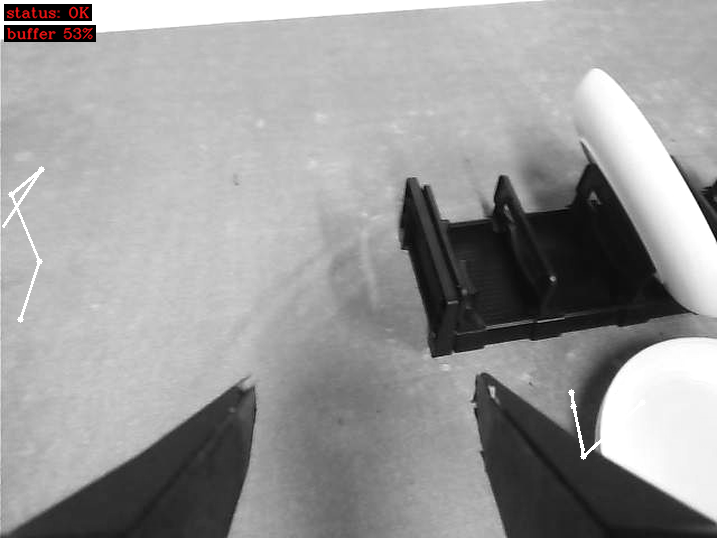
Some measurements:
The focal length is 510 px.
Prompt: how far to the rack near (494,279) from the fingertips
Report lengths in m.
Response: 0.330 m.

